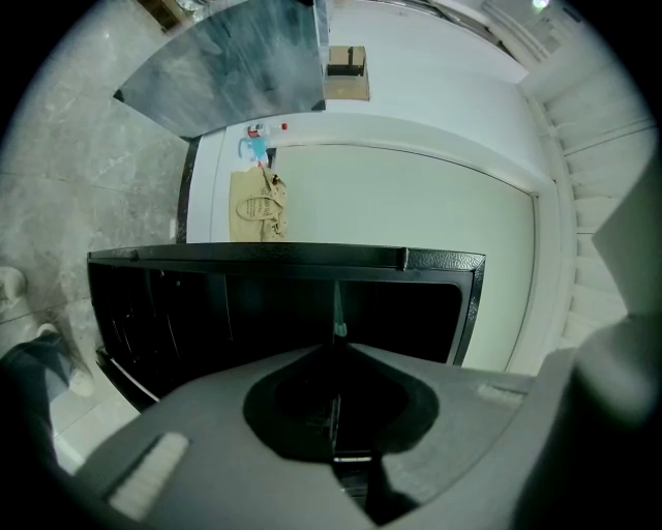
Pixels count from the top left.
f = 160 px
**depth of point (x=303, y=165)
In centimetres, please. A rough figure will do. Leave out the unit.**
75

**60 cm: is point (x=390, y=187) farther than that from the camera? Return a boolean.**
True

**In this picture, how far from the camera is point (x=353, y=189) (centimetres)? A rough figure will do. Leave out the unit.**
74

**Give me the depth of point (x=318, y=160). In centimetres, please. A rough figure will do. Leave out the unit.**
74

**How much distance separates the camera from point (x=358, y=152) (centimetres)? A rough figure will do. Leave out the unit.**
72

